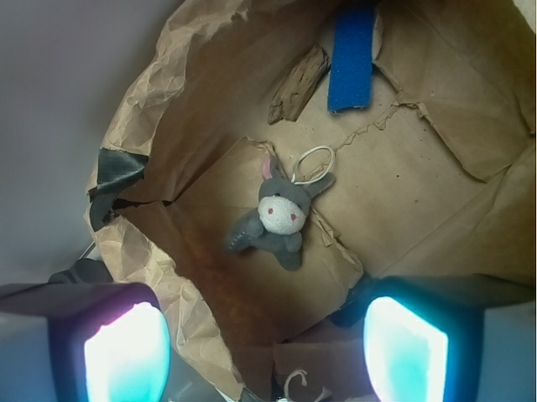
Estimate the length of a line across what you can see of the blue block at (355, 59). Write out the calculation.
Actual size ≈ 2.7 cm
Opposite edges: (332, 57), (372, 61)
Size in the image = √((372 - 332)² + (61 - 57)²) = 40 px
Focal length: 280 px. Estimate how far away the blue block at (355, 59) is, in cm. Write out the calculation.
Depth = focal length × actual size / size in the image = 280 × 2.7 / 40 = 18.9 cm
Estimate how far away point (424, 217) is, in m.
0.19
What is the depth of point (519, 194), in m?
0.16
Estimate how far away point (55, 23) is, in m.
0.15
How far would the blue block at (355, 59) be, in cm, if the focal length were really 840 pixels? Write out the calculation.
Depth = focal length × actual size / size in the image = 840 × 2.7 / 40 = 56.7 cm
